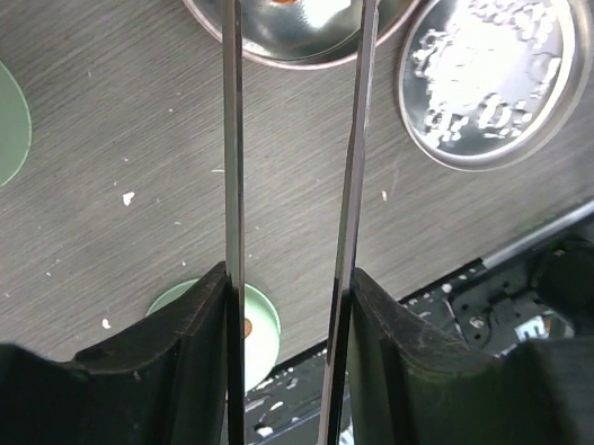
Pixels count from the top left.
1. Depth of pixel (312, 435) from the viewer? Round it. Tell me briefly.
43 cm or so.
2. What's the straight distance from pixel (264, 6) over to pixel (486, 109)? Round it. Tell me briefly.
It's about 17 cm.
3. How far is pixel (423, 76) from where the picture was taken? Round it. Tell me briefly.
Around 30 cm.
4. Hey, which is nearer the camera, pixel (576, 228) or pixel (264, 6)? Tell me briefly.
The closer one is pixel (264, 6).
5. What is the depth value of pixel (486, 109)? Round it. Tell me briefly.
About 32 cm from the camera.
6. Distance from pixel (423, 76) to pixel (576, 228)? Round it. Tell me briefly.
Straight line: 20 cm.
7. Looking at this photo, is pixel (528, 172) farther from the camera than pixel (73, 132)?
Yes.
